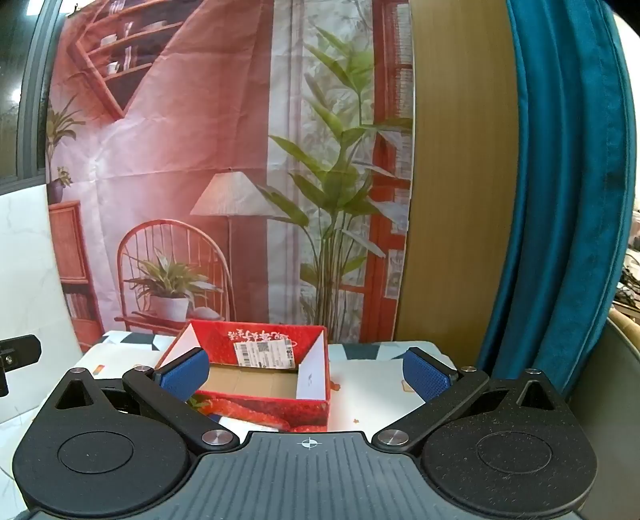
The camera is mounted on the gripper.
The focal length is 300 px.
Which is further into the scene, point (337,33) or point (143,475)?
Options: point (143,475) | point (337,33)
Answer: point (337,33)
Which one is less deep in the scene, point (349,426) or point (98,344)?
Options: point (349,426) | point (98,344)
Answer: point (349,426)
How far does the camera sit from point (475,203)?
Options: 662 mm | 81 mm | 329 mm | 164 mm
Answer: 662 mm
How far is point (514,475) from me, looking through this camera?
Options: 64 mm | 38 mm | 107 mm
Answer: 38 mm
Tell me the distance from the viewpoint to point (286,193).
Options: 784 mm | 1329 mm
Answer: 784 mm
how far between point (337,33) and point (475,203)
Options: 338 mm | 1051 mm | 596 mm
Answer: 596 mm
